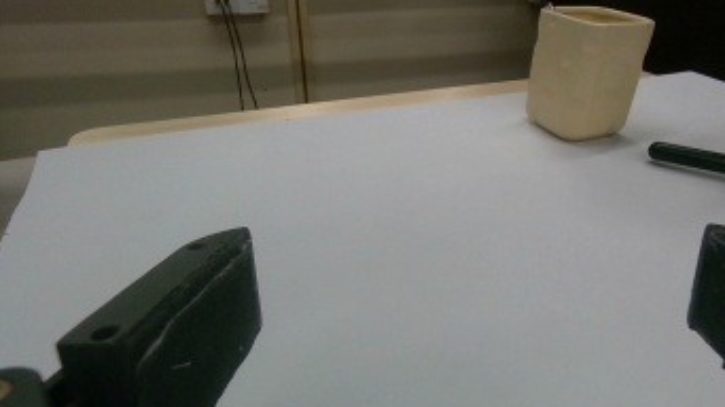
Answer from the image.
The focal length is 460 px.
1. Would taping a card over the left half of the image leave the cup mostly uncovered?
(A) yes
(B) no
(A)
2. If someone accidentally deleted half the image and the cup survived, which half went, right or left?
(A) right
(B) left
(B)
